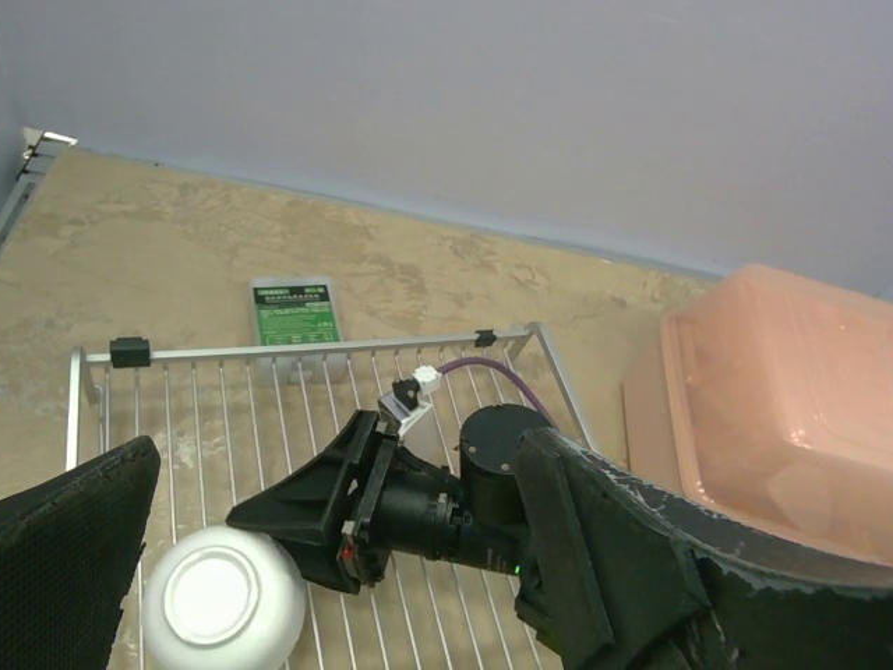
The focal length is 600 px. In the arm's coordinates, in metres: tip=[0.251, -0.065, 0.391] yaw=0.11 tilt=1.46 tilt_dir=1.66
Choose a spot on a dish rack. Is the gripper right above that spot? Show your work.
Dish rack: pixel (240, 422)
Where the gripper would land: (263, 640)
Offset right in the picture ≈ -0.036 m
Offset up in the picture ≈ 0.198 m
Picture right, in the arm's axes = (cos(yaw), sin(yaw)) = (cos(0.11), sin(0.11)) = (0.994, 0.110)
Picture up, in the arm's axes = (-sin(yaw), cos(yaw)) = (-0.110, 0.994)
Move = offset right × picture right + offset up × picture up = -0.036 × (0.994, 0.110) + 0.198 × (-0.110, 0.994) = (-0.058, 0.193) m
Target = tip + move = (0.251, -0.065) + (-0.058, 0.193) = (0.193, 0.128) m
Length of the move = √((-0.058)² + 0.193²) = 0.202 m
Lined up (within 0.02 m)? 0.202 ≥ 0.02, so no
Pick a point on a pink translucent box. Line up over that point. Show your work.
Pink translucent box: pixel (794, 383)
Where the gripper would land: (263, 640)
Offset right in the picture ≈ 0.371 m
Offset up in the picture ≈ 0.172 m
Picture right, in the arm's axes = (cos(yaw), sin(yaw)) = (cos(0.11), sin(0.11)) = (0.994, 0.110)
Picture up, in the arm's axes = (-sin(yaw), cos(yaw)) = (-0.110, 0.994)
Move = offset right × picture right + offset up × picture up = 0.371 × (0.994, 0.110) + 0.172 × (-0.110, 0.994) = (0.350, 0.212) m
Target = tip + move = (0.251, -0.065) + (0.350, 0.212) = (0.601, 0.147) m
Length of the move = √(0.350² + 0.212²) = 0.409 m
Lined up before moving (within 0.02 m)? 0.409 ≥ 0.02, so no
